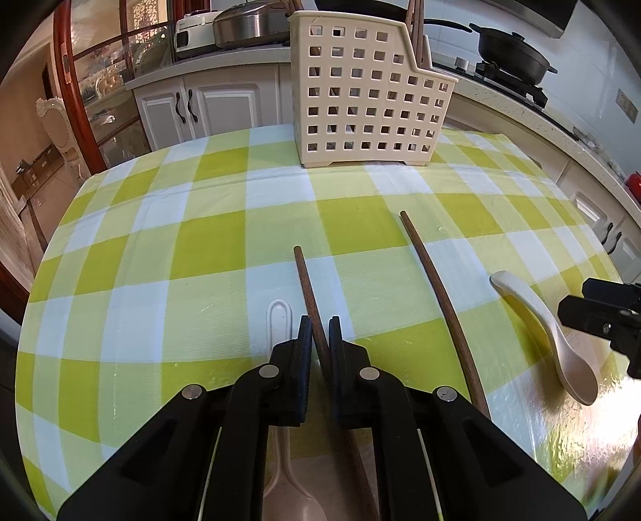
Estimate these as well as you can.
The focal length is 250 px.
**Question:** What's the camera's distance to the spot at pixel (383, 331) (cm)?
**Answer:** 13.1 cm

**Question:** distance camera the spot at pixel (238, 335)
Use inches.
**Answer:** 5.0 in

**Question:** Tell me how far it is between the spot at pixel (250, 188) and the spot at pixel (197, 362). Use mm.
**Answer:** 149 mm

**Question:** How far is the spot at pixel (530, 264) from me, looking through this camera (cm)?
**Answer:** 16.6 cm

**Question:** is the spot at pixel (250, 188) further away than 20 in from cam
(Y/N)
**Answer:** N

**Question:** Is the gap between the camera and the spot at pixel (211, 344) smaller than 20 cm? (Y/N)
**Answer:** Y

